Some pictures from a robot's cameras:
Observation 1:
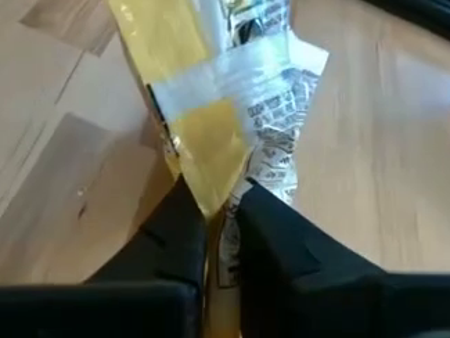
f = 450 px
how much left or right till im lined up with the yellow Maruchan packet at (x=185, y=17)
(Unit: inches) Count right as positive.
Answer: -0.3
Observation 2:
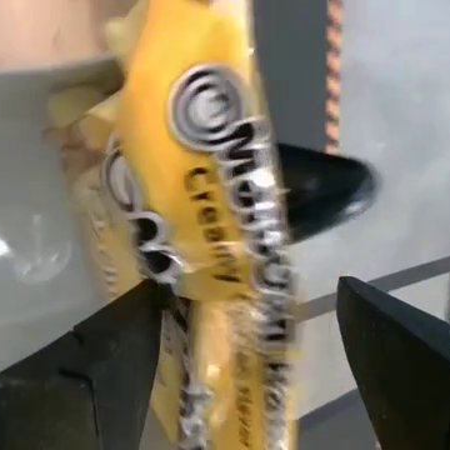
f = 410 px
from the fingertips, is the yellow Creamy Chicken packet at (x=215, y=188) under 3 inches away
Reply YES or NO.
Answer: YES
